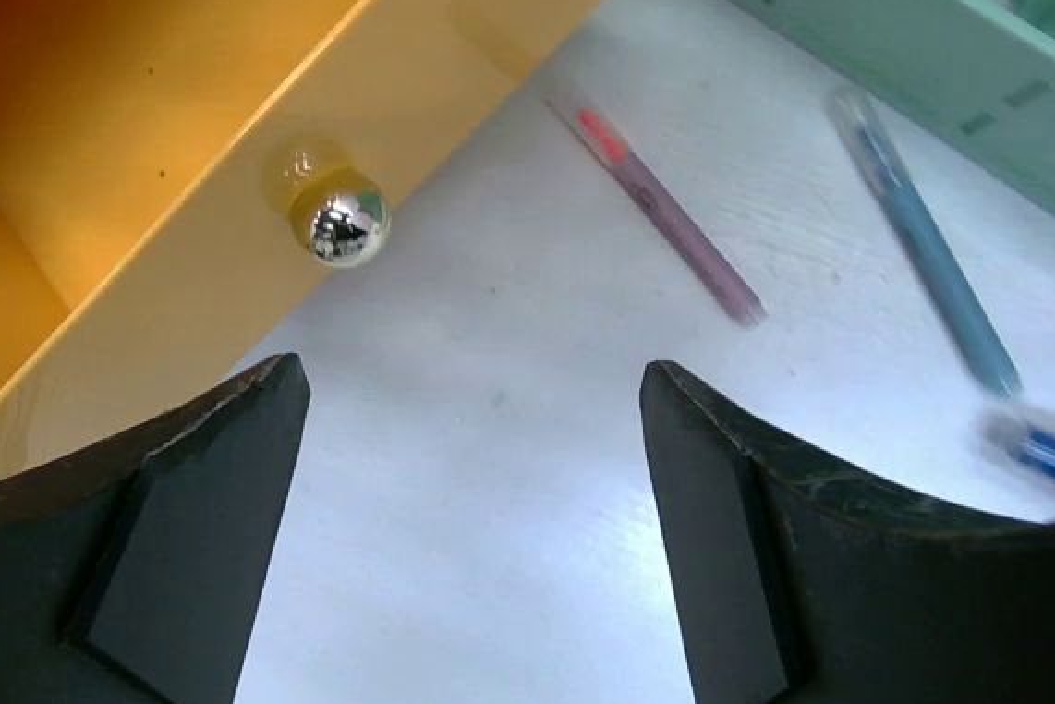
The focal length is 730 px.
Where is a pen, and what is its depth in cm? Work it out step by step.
Location: (856, 122)
Endpoints: (838, 89), (1007, 395)
Span in the image = √((1007 − 838)² + (395 − 89)²) = 350 px
Physical span ≈ 12.5 cm
Depth = focal length × physical span ÷ span in the image = 730 × 12.5 ÷ 350 = 26.1 cm
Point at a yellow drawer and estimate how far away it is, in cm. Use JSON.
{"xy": [117, 289], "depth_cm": 15.5}
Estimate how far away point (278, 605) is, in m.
0.329
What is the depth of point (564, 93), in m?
0.296
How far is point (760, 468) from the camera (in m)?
0.087
